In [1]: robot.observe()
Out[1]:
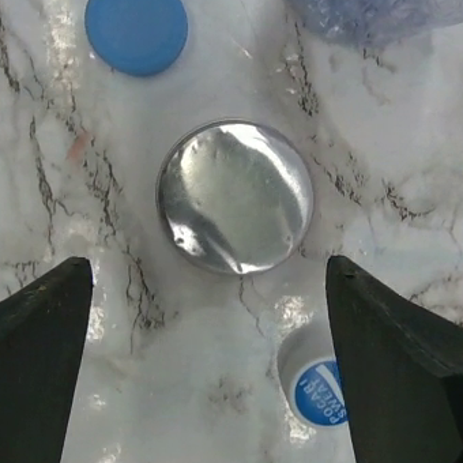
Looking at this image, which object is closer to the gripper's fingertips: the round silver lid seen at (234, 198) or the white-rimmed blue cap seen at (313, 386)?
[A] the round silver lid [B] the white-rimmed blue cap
[A]
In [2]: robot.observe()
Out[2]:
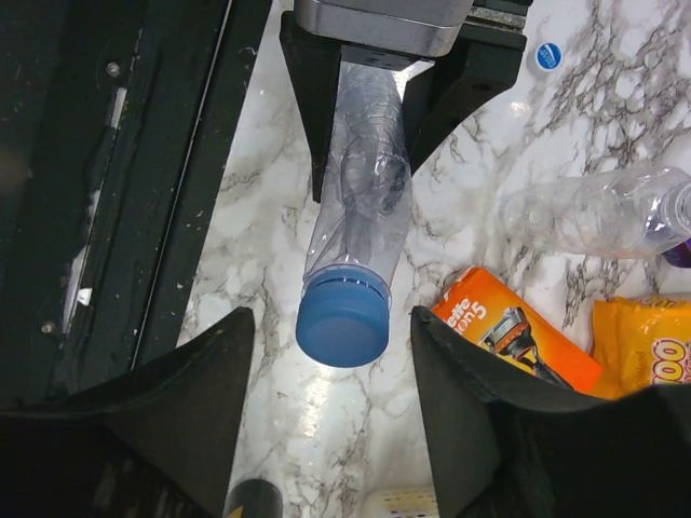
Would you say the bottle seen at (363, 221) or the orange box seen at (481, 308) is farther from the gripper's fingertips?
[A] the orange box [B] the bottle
[A]
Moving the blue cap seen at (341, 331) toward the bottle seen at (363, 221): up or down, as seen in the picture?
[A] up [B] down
[A]
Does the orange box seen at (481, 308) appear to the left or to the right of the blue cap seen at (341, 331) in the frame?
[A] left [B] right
[B]
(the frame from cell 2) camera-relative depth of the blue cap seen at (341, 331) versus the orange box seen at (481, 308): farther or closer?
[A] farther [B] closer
[B]
